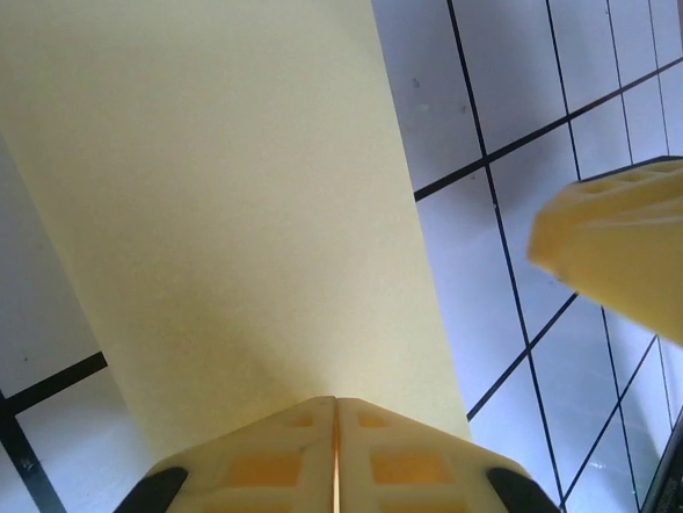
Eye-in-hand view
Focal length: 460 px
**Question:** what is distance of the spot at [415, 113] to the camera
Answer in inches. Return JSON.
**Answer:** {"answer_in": 7.1}

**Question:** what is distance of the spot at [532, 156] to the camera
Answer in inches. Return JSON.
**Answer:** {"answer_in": 9.6}

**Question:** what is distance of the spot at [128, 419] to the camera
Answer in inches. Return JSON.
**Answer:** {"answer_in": 4.3}

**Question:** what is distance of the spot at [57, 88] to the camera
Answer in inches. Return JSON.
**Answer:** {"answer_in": 3.8}

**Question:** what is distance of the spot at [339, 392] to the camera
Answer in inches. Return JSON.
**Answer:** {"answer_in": 5.9}

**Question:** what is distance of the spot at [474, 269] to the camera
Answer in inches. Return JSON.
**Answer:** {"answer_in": 8.1}

